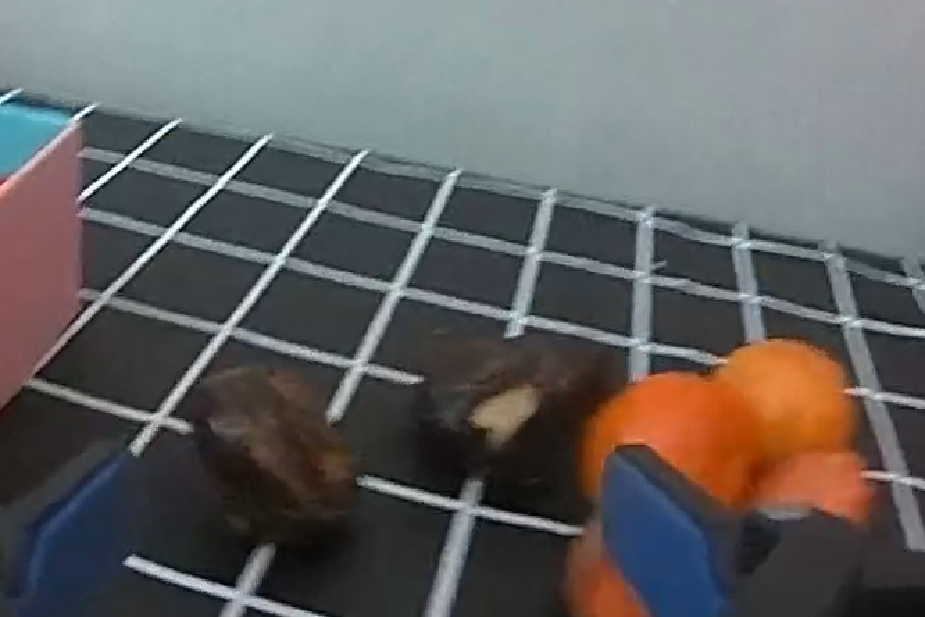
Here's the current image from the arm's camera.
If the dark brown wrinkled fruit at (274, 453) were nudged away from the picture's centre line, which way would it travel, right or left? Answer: Left
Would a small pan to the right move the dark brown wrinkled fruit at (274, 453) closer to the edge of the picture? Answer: Yes
